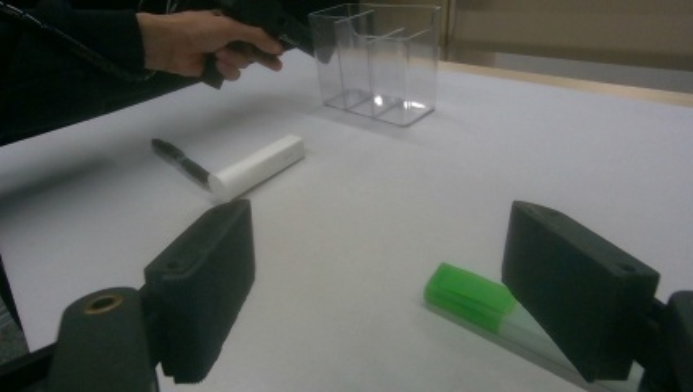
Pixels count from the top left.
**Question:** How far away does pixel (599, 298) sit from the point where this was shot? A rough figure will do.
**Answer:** 71 millimeters

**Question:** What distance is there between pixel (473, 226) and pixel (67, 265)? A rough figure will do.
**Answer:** 283 millimeters

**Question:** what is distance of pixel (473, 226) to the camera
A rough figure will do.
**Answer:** 239 millimeters

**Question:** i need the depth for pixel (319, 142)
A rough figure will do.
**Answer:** 355 millimeters

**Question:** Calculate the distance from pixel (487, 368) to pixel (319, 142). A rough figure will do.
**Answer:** 251 millimeters

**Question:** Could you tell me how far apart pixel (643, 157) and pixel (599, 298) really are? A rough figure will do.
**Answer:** 287 millimeters

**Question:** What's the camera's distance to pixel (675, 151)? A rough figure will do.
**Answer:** 284 millimeters

